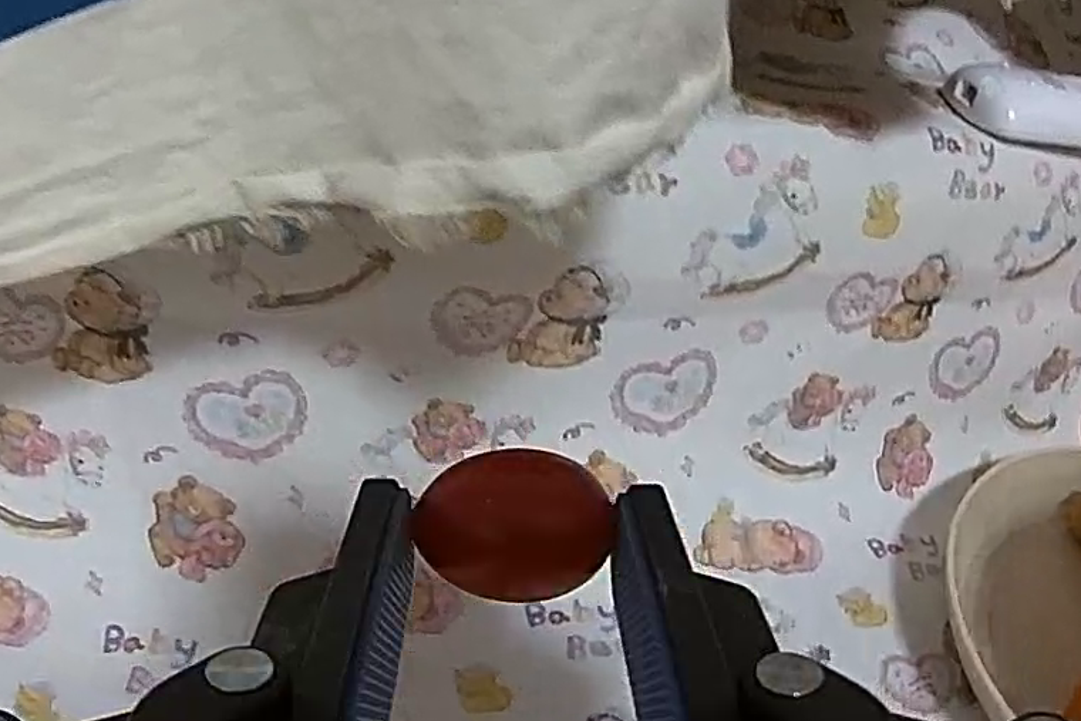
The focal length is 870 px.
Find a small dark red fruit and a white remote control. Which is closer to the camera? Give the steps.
Small dark red fruit: pixel (509, 522), depth ≈ 11.8 cm
White remote control: pixel (1016, 104), depth ≈ 26.7 cm
Depths: 11.8 < 26.7
Closer: small dark red fruit
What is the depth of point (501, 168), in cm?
11.9
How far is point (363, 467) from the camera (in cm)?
26.6
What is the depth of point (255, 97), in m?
0.142
